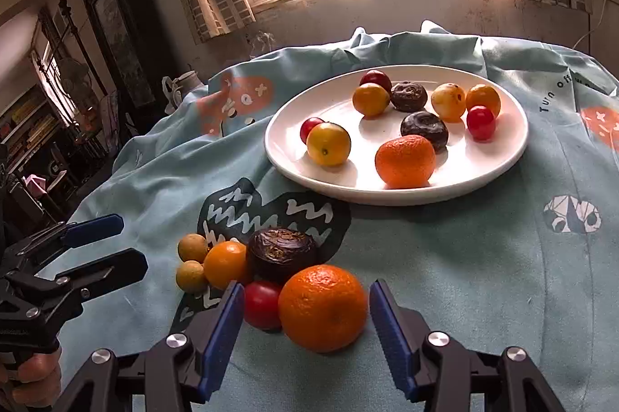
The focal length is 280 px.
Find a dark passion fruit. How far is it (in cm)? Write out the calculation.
Position in the image: (283, 252)
Edge pixels: (248, 256), (318, 256)
Size in pixels = 318 - 248 = 70 px
Actual size ≈ 4.4 cm
Distance = focal length · actual size / size in pixels = 280 · 4.4 / 70 = 17.6 cm
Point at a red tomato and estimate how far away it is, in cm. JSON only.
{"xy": [262, 304], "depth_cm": 15.1}
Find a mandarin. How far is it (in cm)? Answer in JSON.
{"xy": [404, 161], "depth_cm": 17.7}
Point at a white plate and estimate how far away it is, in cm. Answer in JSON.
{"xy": [295, 155], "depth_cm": 25.7}
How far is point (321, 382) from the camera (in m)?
0.13
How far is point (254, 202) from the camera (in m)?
0.24
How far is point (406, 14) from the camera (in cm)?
78.6
